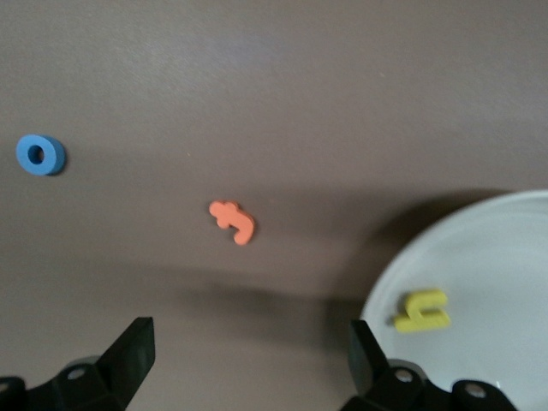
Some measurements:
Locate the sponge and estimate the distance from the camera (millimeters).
I don't see the sponge anywhere in the frame.

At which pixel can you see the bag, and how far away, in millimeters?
No bag in view, so I can't say.

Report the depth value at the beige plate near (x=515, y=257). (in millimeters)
Depth: 203 mm.

